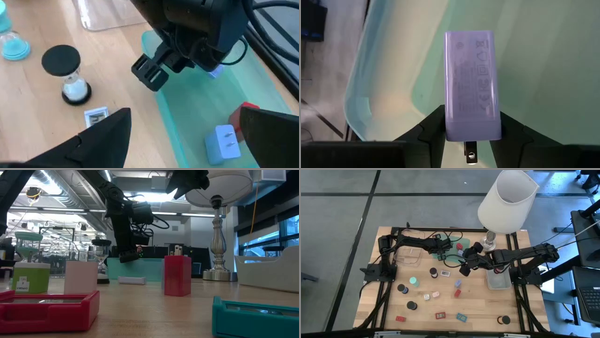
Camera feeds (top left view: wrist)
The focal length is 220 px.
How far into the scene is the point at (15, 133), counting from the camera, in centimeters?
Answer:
33.7 cm, roughly.
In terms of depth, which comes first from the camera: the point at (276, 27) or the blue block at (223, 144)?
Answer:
That's the blue block at (223, 144).
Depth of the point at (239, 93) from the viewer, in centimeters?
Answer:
39.7 cm.
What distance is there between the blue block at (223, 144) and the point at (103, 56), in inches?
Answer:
Estimated: 10.5 in.
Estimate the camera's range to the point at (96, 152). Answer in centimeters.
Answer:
It's about 7.0 cm away.
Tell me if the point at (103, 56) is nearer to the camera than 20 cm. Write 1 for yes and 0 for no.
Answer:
0
